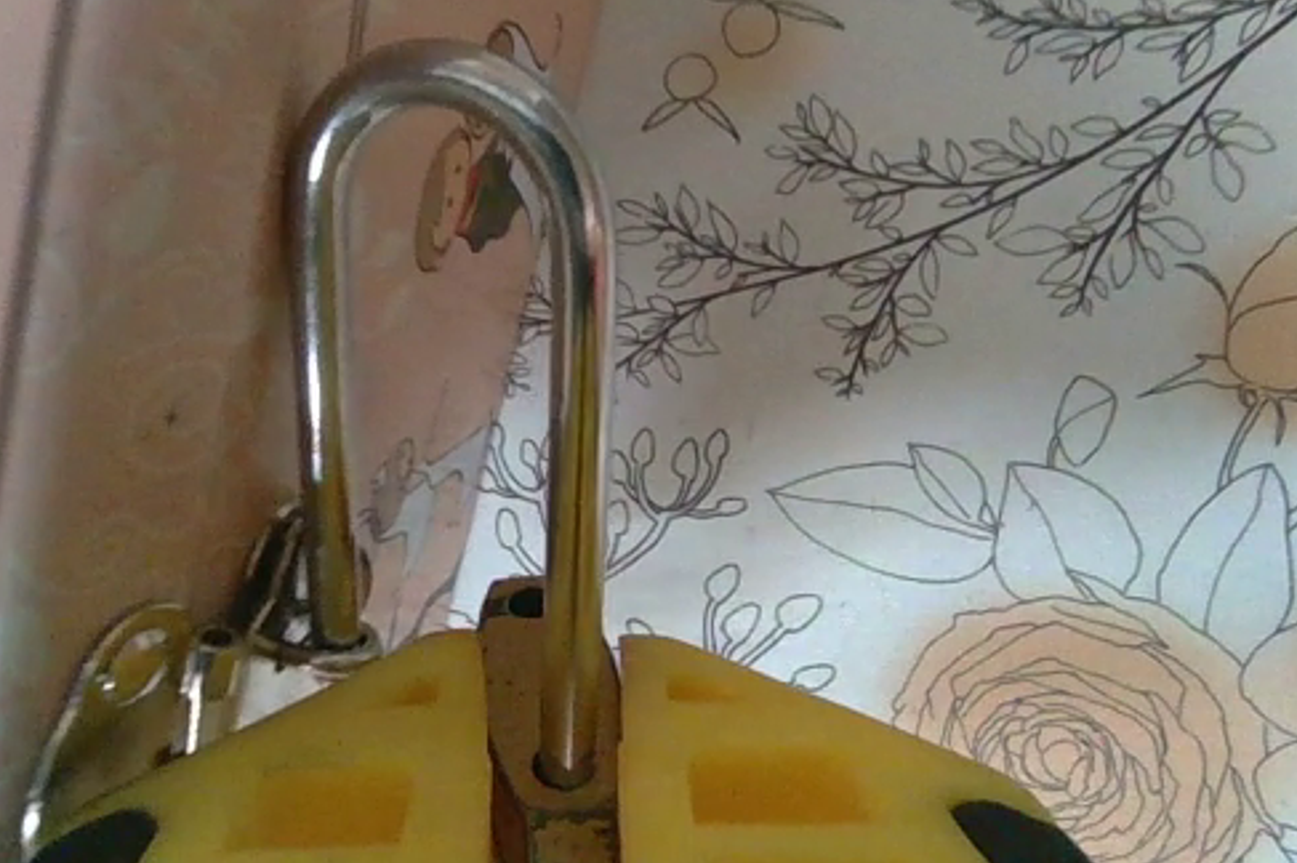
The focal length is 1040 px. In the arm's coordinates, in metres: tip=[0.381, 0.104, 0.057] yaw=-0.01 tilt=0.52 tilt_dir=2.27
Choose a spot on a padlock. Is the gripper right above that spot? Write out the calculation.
Padlock: at (518, 701)
Spot straight below the gripper: (664, 556)
Offset right in the picture: about 0.001 m
Offset up in the picture: about 0.004 m
Picture right, in the arm's axes = (cos(yaw), sin(yaw)) = (cos(-0.01), sin(-0.01)) = (1.000, -0.010)
Picture up, in the arm's axes = (-sin(yaw), cos(yaw)) = (0.010, 1.000)
Move = offset right * picture right + offset up * picture up = 0.001 * (1.000, -0.010) + 0.004 * (0.010, 1.000) = (0.001, 0.004) m
Goal = tip + move = (0.381, 0.104) + (0.001, 0.004) = (0.382, 0.108) m
Length of the move = sqrt(0.001^2 + 0.004^2) = 0.004 m
Lined up (within 0.02 m)? 0.004 < 0.02, so yes
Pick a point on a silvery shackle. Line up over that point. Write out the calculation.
Silvery shackle: at (584, 326)
Spot straight below the gripper: (664, 556)
Offset right in the picture: about 0.009 m (measured in the arm's xy plane; from this camera angle, the point appears left of the landing spot)
Offset up in the picture: about 0.034 m
Picture right, in the arm's axes = (cos(yaw), sin(yaw)) = (cos(-0.01), sin(-0.01)) = (1.000, -0.010)
Picture up, in the arm's axes = (-sin(yaw), cos(yaw)) = (0.010, 1.000)
Move = offset right * picture right + offset up * picture up = 0.009 * (1.000, -0.010) + 0.034 * (0.010, 1.000) = (0.009, 0.034) m
Goal = tip + move = (0.381, 0.104) + (0.009, 0.034) = (0.390, 0.138) m
Length of the move = sqrt(0.009^2 + 0.034^2) = 0.035 m
Lined up before the move (within 0.02 m)? 0.035 >= 0.02, so no
